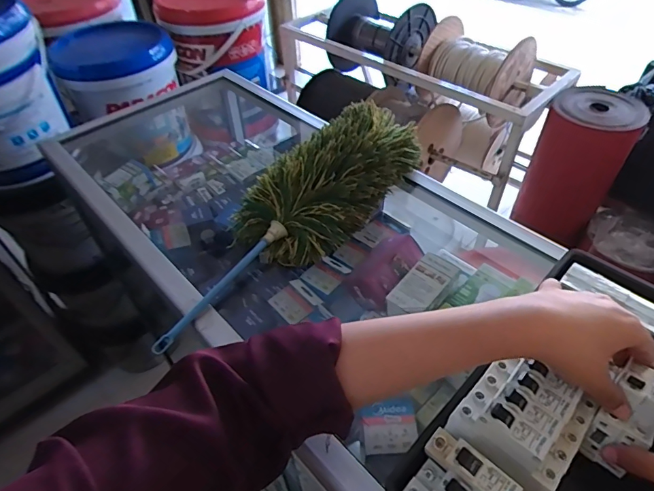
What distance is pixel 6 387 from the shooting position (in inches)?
56.12

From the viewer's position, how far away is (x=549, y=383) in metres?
0.310

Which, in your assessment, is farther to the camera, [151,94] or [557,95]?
[557,95]

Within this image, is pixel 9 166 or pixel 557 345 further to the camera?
pixel 9 166

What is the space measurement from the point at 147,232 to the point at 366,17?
1.269 meters

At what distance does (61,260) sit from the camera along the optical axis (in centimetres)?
122.5

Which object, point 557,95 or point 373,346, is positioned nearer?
point 373,346

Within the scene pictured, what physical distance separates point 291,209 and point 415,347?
296 millimetres

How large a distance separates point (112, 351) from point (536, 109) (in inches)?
60.35

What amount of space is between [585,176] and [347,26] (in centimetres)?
95.7

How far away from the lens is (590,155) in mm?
1246

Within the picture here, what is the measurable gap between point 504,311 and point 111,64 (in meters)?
1.143

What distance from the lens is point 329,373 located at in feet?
0.953

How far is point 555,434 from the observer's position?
283 mm

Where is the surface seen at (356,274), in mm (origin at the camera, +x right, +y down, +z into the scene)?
(45, 44, 652)

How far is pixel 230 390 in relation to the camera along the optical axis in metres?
0.278

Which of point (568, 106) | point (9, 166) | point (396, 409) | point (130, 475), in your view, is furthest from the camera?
point (568, 106)

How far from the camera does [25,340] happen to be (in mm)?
1399

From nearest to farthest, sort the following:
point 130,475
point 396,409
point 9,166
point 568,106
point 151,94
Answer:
point 130,475
point 396,409
point 9,166
point 151,94
point 568,106

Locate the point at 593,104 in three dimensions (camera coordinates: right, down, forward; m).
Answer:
(0.752, -0.399, 1.207)

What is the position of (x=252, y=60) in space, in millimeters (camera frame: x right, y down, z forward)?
(-225, -560, 1292)

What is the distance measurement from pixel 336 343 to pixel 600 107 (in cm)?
126.8

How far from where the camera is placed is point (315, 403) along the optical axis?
0.291m
